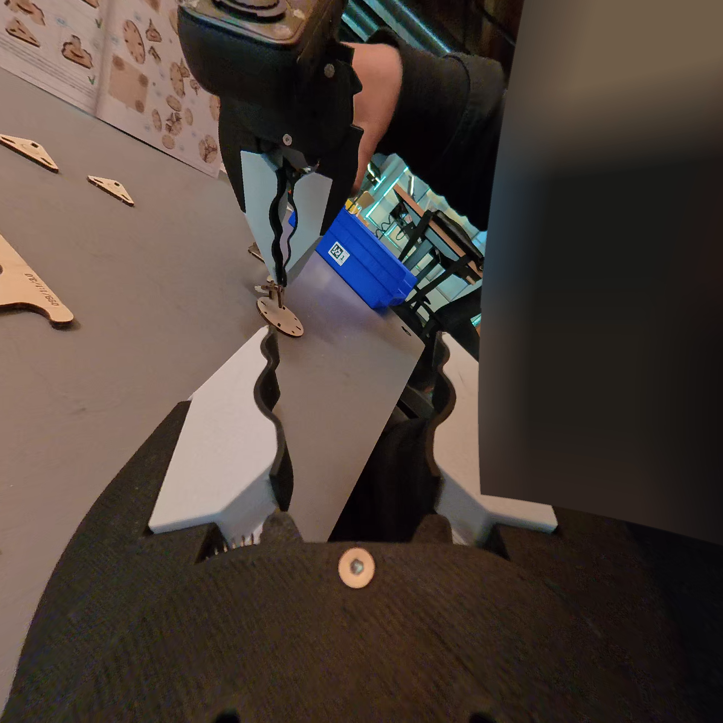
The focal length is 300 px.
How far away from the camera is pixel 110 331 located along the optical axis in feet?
0.50

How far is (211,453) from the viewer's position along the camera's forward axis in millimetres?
74

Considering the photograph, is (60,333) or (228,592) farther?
(60,333)

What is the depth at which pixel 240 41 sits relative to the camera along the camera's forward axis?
0.328ft

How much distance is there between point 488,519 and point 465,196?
325mm

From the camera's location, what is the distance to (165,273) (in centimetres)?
21.8

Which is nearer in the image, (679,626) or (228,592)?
(228,592)

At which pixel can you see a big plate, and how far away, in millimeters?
(27, 289), 131 millimeters

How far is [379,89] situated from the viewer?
21.7 centimetres

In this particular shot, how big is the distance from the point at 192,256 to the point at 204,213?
4.78 inches

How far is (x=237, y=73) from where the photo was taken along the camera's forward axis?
0.11 m

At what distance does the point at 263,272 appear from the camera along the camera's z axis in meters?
0.35

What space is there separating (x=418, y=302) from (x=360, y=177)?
1963 mm

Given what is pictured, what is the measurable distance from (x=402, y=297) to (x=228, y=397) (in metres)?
0.67

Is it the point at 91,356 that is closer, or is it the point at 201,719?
the point at 201,719

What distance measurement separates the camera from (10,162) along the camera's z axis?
0.18 metres

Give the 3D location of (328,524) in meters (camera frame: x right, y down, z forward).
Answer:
(-0.018, 0.089, 0.165)

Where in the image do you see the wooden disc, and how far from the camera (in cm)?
(280,316), 29.9 cm

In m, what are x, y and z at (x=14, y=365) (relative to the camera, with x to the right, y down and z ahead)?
(-0.128, 0.002, 0.112)
